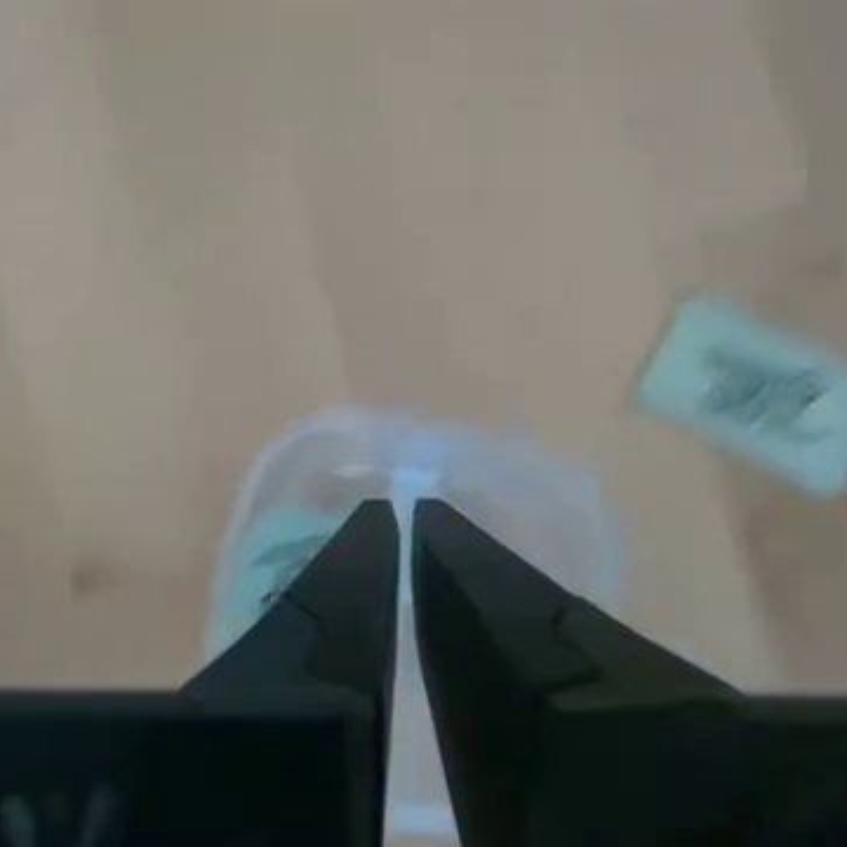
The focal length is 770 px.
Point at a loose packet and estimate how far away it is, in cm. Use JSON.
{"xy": [765, 394], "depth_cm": 22.0}
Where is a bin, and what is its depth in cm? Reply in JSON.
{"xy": [495, 507], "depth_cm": 22.1}
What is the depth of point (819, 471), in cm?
21.8
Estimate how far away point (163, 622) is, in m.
0.222
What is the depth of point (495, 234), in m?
0.225
